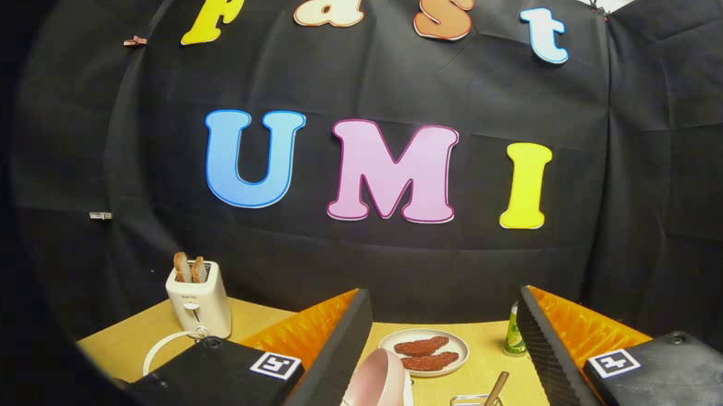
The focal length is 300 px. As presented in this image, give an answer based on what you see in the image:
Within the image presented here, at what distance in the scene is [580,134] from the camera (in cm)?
77.1

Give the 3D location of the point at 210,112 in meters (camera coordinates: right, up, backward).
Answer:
(-0.494, 0.293, -0.820)

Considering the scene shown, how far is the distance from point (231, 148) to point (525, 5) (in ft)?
3.722

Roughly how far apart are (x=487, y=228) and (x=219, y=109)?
0.908 meters

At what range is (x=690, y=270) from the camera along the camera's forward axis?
0.437 m

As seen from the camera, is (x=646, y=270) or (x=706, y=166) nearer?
(x=706, y=166)

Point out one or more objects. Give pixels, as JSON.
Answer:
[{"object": "spoon", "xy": [494, 393]}, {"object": "toaster", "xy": [198, 298]}, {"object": "green bottle", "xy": [515, 334]}, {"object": "pink plate", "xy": [372, 396]}]

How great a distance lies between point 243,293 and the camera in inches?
34.34

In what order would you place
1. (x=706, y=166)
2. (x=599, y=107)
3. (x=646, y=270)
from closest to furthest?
(x=706, y=166), (x=646, y=270), (x=599, y=107)

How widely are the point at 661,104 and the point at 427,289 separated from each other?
3.360ft

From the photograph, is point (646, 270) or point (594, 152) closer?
point (646, 270)

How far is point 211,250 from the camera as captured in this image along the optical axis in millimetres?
863

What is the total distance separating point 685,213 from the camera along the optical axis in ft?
1.562

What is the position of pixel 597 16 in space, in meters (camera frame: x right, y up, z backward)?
(0.889, 0.862, -0.691)

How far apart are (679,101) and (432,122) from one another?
0.814 m

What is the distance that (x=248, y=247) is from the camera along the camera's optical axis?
0.854m

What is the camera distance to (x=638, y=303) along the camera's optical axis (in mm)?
608

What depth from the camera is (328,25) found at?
77.5cm
